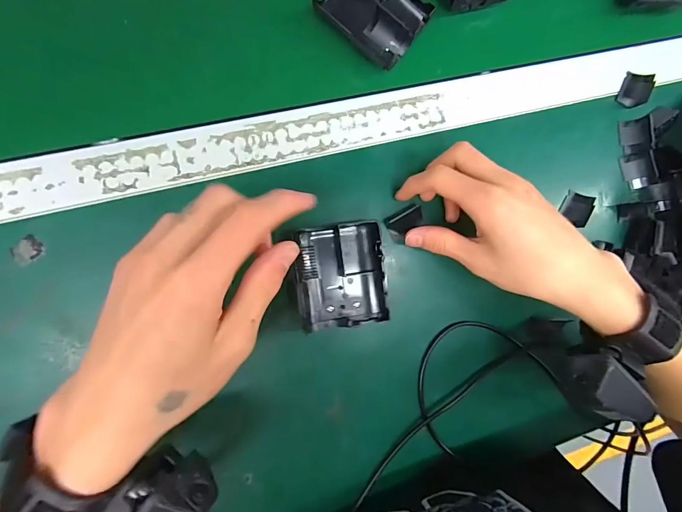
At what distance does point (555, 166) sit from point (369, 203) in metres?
0.18

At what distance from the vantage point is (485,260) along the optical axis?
256 millimetres

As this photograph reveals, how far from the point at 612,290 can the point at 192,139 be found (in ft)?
1.05

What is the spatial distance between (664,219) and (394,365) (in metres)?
0.29

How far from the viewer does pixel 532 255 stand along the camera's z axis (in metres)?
0.24

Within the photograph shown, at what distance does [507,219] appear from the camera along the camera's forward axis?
23.5cm

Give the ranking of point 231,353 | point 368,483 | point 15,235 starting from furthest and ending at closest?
point 368,483 → point 15,235 → point 231,353

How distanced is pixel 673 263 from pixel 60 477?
1.560 ft

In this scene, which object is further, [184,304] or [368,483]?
[368,483]

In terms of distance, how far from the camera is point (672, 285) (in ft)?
1.07

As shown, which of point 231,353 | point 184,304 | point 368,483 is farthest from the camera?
point 368,483

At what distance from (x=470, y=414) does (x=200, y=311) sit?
0.846ft

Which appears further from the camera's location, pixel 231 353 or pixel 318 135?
pixel 318 135

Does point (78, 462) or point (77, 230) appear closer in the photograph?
point (78, 462)

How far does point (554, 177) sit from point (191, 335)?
0.33 m

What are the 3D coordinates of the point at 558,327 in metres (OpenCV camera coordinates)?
(0.198, 0.064, 0.328)

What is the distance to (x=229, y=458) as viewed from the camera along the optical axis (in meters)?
0.29

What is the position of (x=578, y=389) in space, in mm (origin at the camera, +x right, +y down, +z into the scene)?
(155, 86, 236)

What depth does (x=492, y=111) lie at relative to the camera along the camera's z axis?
1.061ft

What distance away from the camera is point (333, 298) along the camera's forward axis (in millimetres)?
293

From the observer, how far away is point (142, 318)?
17.3cm

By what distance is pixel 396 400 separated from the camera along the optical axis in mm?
317

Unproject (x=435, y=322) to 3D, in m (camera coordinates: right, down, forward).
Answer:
(0.082, 0.057, 0.316)
